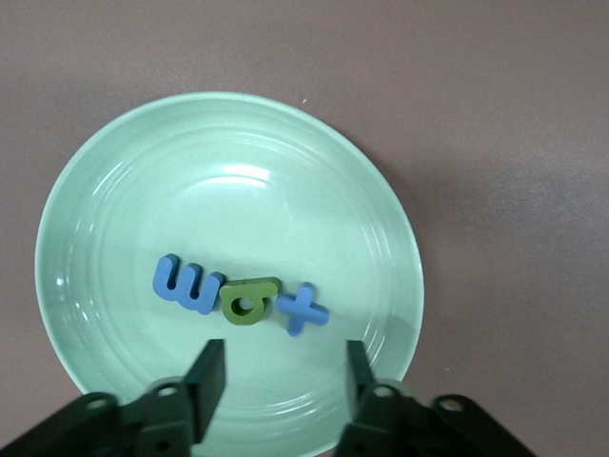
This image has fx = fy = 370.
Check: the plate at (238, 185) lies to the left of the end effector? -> Yes
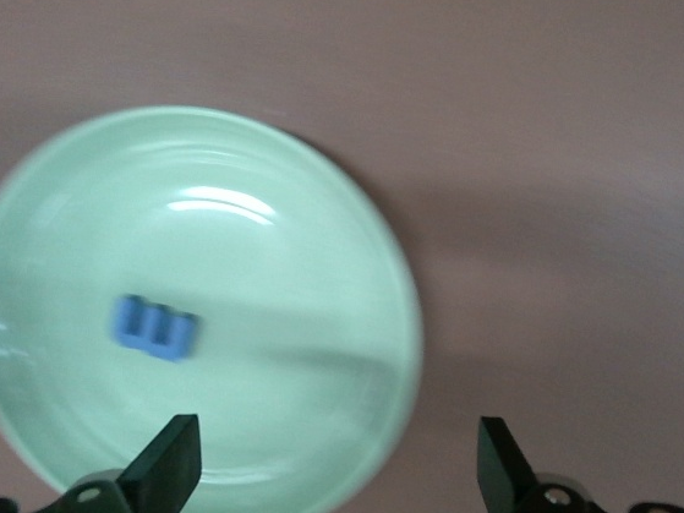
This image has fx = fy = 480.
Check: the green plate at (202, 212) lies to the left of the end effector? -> Yes
